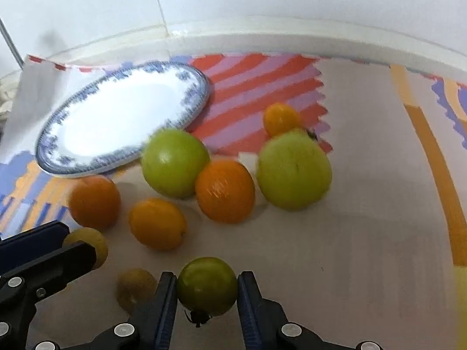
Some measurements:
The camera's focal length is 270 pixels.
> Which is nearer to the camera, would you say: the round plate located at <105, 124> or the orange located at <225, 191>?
orange
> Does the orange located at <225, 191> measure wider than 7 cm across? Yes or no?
No
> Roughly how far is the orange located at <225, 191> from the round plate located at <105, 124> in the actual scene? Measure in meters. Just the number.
0.200
